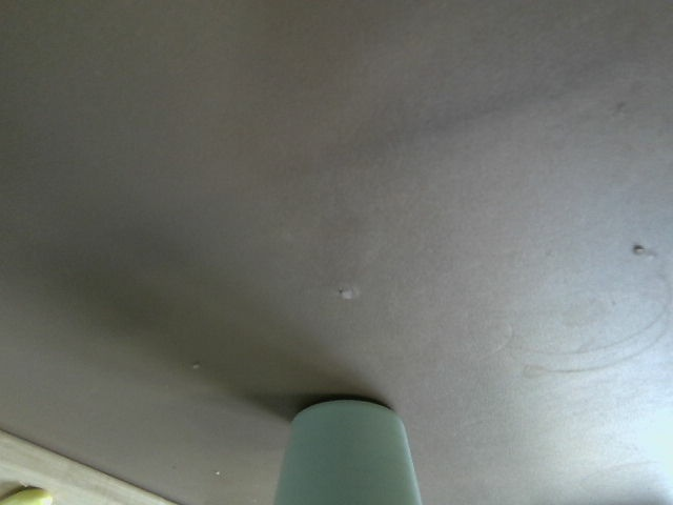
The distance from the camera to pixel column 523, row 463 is 29.1 centimeters.
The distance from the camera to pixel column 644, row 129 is 10.4 centimeters.
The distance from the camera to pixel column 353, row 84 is 10.1 centimeters.
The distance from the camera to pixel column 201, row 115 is 11.0 centimeters.
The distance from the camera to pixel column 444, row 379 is 20.7 centimeters.
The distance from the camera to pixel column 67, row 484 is 34.7 centimeters.
